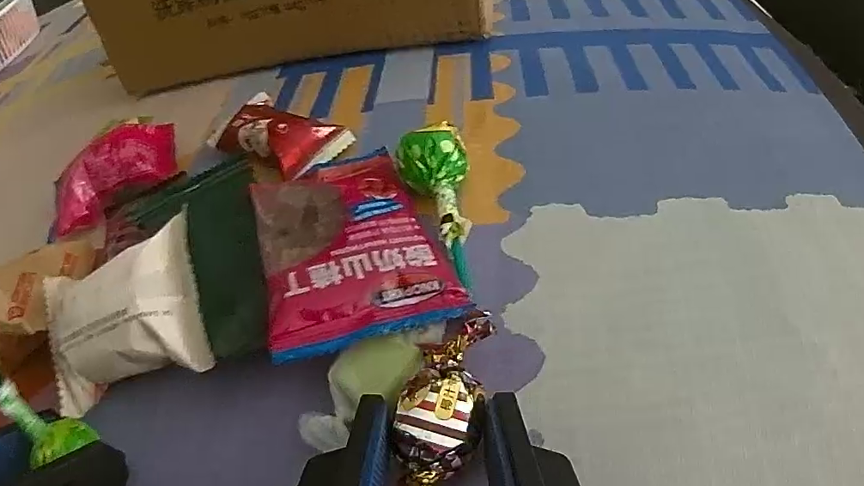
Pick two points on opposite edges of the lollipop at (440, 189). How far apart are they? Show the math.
Actual size ≈ 4.9 cm
Endpoints: (420, 128), (467, 269)
Apparent size = √((467 − 420)² + (269 − 128)²) = 149 px
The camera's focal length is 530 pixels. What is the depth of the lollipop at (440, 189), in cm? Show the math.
Distance = focal length × actual size ÷ apparent size = 530 × 4.9 ÷ 149 = 17.4 cm
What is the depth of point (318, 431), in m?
0.13
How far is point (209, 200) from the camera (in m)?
0.18
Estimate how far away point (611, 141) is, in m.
0.19
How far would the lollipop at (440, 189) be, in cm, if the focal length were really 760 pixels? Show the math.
Distance = focal length × actual size ÷ apparent size = 760 × 4.9 ÷ 149 = 25.0 cm
